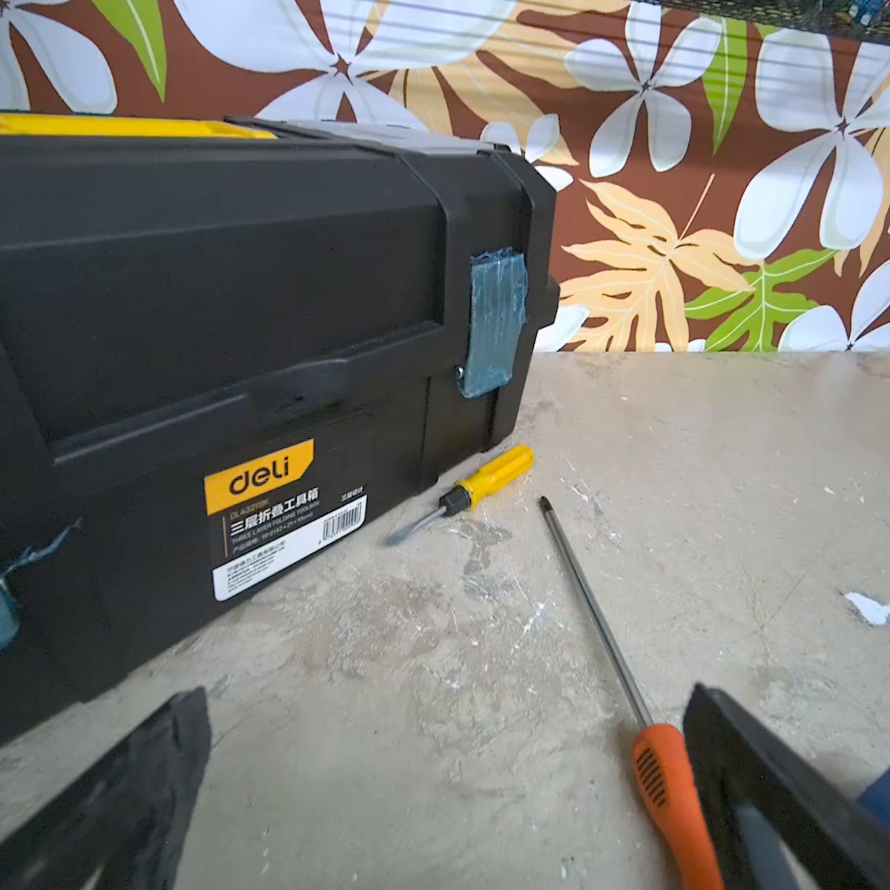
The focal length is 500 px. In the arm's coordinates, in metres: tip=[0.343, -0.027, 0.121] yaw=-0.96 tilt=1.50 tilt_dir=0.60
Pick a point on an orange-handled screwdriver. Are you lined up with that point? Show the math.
Orange-handled screwdriver: pixel (658, 752)
Going straight down, the gripper lands: below the image
Gap right in the image: about 0.084 m
Gap up in the image: about 0.045 m
Image right, in the arm's axes = (cos(yaw), sin(yaw)) = (cos(-0.96), sin(-0.96)) = (0.574, -0.819)
Image up, in the arm's axes = (-sin(yaw), cos(yaw)) = (0.819, 0.574)
Move = gap right * image right + gap up * image up = 0.084 * (0.574, -0.819) + 0.045 * (0.819, 0.574) = (0.085, -0.043) m
Target = tip + move = (0.343, -0.027) + (0.085, -0.043) = (0.428, -0.070) m
Length of the move = sqrt(0.085^2 + (-0.043)^2) = 0.095 m
Lined up (within 0.02 m)? 0.095 >= 0.02, so no
